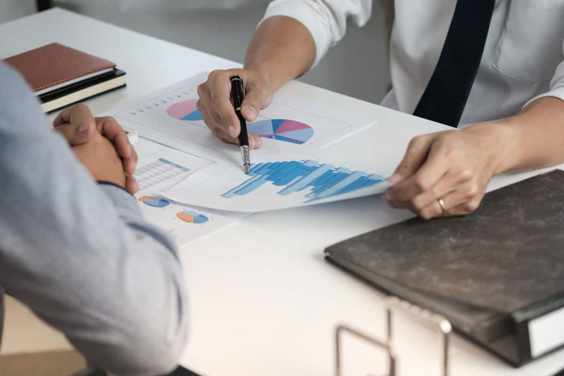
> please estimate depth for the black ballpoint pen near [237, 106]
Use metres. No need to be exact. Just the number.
1.40
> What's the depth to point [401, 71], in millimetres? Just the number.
1772
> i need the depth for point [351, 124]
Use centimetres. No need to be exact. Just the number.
143
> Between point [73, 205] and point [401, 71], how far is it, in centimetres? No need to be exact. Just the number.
95
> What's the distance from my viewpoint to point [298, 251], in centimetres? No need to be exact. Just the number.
117
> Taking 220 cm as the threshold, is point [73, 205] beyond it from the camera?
no
